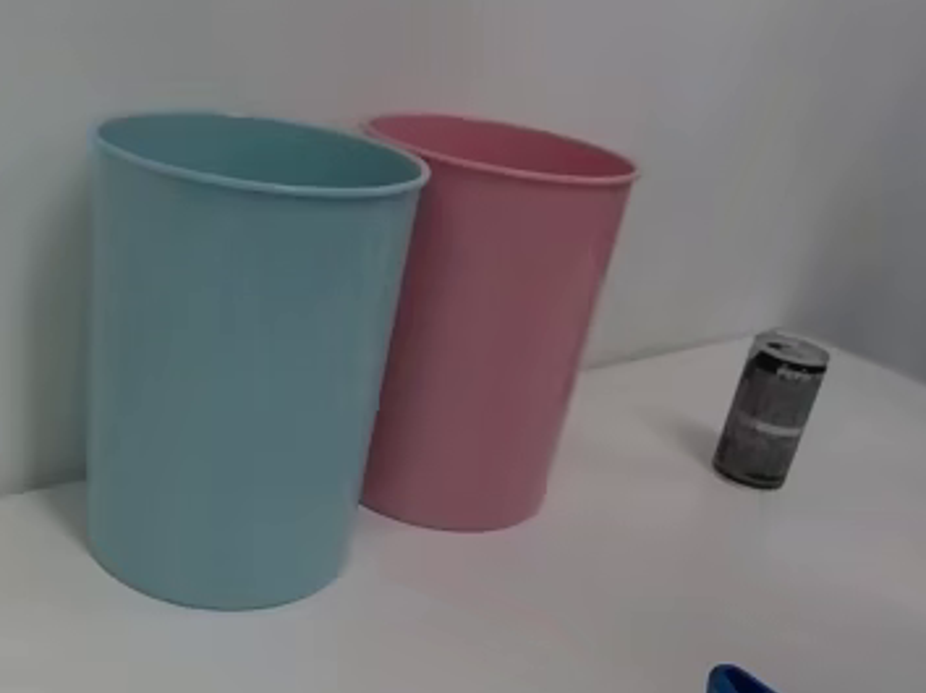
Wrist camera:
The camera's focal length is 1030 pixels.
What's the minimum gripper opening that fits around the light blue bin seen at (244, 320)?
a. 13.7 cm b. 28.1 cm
a
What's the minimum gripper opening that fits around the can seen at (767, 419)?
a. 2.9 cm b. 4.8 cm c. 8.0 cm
b
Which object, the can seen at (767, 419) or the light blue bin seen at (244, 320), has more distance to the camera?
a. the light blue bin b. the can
b
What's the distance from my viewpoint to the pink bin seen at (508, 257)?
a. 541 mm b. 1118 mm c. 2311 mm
a
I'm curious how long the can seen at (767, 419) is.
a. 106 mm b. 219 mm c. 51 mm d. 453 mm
a
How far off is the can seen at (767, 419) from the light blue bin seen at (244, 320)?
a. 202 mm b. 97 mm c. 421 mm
c
